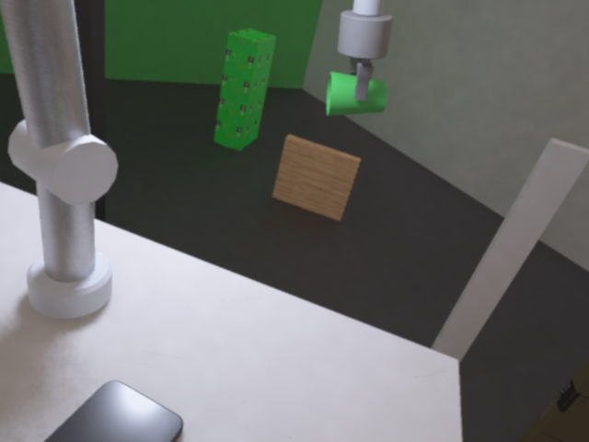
Between the spot at pixel 358,272 and the cup @ 347,96, the lens is nearest to the cup @ 347,96.
Seen from the camera, the spot at pixel 516,393 lies at a depth of one thousand four hundred eighty-two millimetres.
Seen from the camera, the spot at pixel 131,406 lies at a depth of three hundred forty-five millimetres.
Looking through the camera, the spot at pixel 336,274 is about one thousand eight hundred twenty-one millimetres away.
Of the two, the spot at pixel 70,307 and the spot at pixel 500,268, the one nearest the camera is the spot at pixel 70,307.
In this image, the depth of the spot at pixel 314,361 is roughly four hundred thirty-five millimetres.
The distance of the cup @ 347,96 from the spot at pixel 131,406 is about five hundred seventy-eight millimetres.
